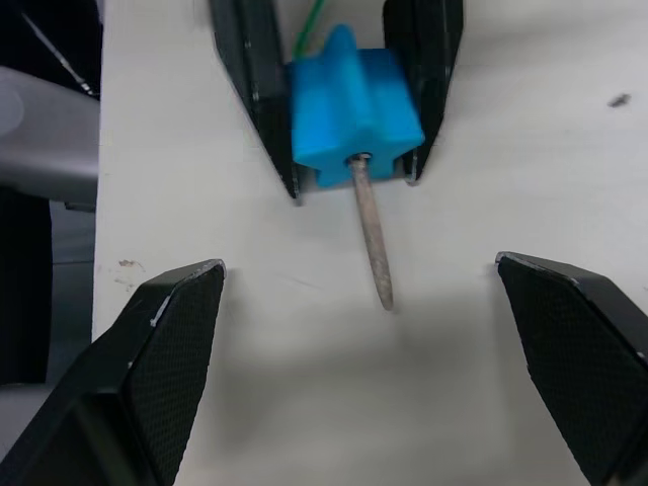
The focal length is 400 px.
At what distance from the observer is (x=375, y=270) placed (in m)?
0.10

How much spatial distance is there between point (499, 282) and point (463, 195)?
0.03 metres

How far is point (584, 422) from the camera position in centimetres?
7.0

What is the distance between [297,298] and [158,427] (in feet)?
0.16

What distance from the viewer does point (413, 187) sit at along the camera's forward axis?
113mm

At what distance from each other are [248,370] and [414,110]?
7.9 centimetres

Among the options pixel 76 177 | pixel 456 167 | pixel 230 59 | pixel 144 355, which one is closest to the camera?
pixel 144 355

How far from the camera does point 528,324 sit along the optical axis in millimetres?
88

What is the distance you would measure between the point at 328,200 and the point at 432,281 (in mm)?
37

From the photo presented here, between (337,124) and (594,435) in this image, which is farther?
(337,124)

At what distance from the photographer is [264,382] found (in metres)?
0.10

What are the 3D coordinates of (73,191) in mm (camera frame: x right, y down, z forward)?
(-181, -35, 285)

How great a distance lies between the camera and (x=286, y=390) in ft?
0.33

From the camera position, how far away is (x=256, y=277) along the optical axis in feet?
0.36

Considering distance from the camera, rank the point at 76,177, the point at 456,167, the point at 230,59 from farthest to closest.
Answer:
the point at 76,177
the point at 456,167
the point at 230,59

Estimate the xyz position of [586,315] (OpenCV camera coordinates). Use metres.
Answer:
(0.046, 0.013, 0.068)

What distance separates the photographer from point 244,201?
0.378 ft

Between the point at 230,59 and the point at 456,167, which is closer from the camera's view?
the point at 230,59

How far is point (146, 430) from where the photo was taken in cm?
6.2

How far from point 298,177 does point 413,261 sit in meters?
0.04

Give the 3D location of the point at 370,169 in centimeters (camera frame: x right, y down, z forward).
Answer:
(1.3, -1.9, 10.8)

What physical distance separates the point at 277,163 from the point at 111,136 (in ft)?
0.19
